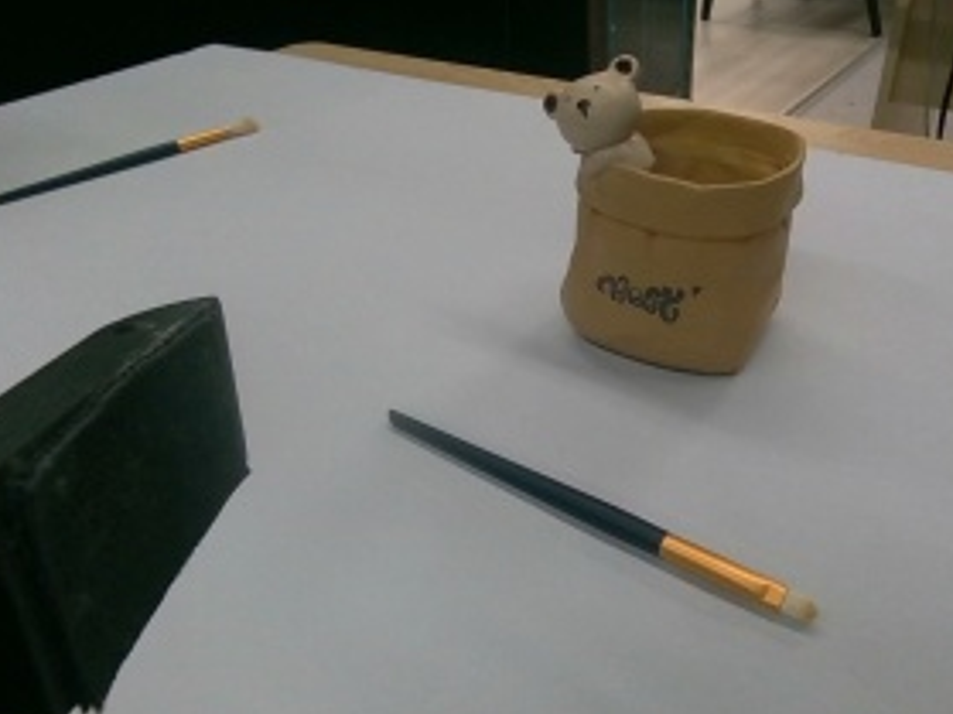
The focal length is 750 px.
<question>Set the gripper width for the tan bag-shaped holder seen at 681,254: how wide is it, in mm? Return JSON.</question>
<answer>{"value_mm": 72}</answer>
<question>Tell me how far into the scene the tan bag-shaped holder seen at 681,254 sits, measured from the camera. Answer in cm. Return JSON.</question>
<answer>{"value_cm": 24.7}</answer>
